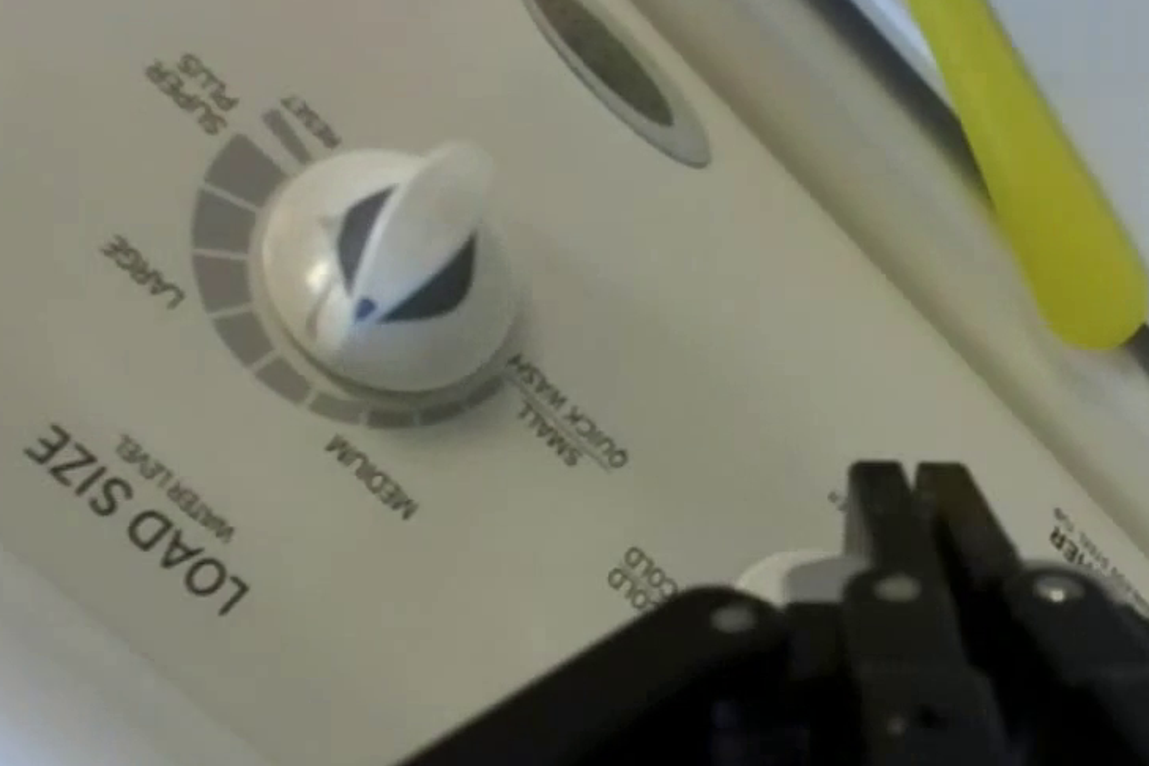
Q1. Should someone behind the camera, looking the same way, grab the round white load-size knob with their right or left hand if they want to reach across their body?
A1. Right.

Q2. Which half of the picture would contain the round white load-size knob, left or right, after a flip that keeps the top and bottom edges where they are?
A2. Right.

